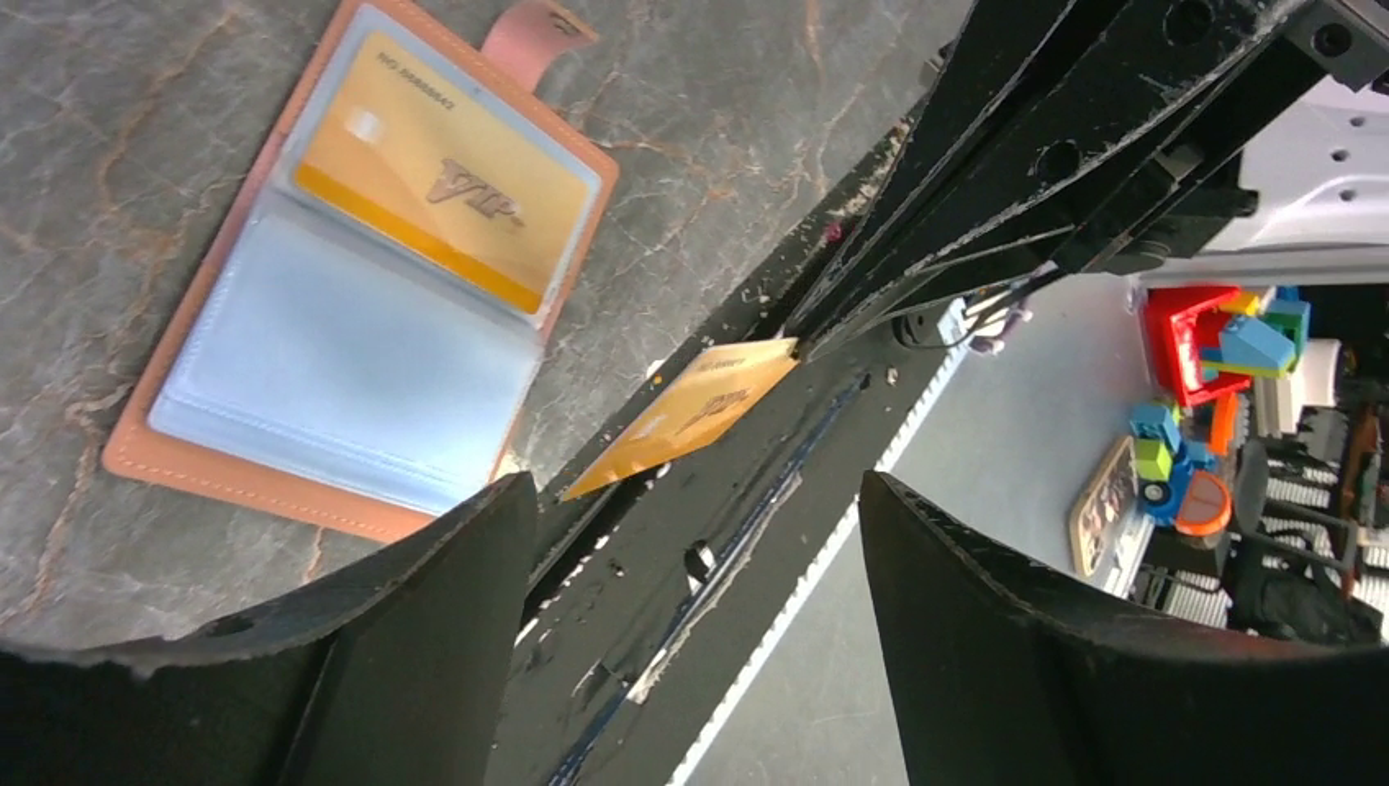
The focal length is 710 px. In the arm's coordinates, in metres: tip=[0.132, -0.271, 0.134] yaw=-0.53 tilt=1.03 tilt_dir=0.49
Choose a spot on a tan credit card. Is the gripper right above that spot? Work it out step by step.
Tan credit card: pixel (416, 162)
Going straight down, the gripper lands at: (469, 437)
Offset right in the image ≈ -0.015 m
Offset up in the image ≈ 0.087 m
Image right, in the arm's axes = (cos(yaw), sin(yaw)) = (cos(-0.53), sin(-0.53)) = (0.863, -0.506)
Image up, in the arm's axes = (-sin(yaw), cos(yaw)) = (0.506, 0.863)
Move = offset right * image right + offset up * image up = -0.015 * (0.863, -0.506) + 0.087 * (0.506, 0.863) = (0.031, 0.083) m
Target = tip + move = (0.132, -0.271) + (0.031, 0.083) = (0.163, -0.188) m
Distance to move = sqrt(0.031^2 + 0.083^2) = 0.089 m
Lined up (within 0.02 m)? 0.089 >= 0.02, so no
